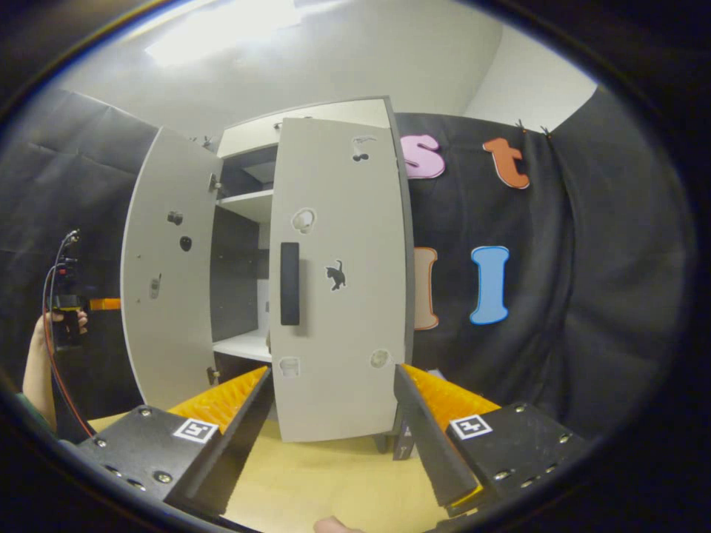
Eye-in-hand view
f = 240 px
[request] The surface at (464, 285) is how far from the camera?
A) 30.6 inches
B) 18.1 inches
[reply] A
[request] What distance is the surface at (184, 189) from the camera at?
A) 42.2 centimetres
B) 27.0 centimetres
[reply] A
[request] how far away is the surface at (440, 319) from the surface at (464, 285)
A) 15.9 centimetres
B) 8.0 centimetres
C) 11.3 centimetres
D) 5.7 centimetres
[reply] A
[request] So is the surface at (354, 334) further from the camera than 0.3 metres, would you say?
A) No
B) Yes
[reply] B
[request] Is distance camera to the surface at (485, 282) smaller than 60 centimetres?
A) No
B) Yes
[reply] A
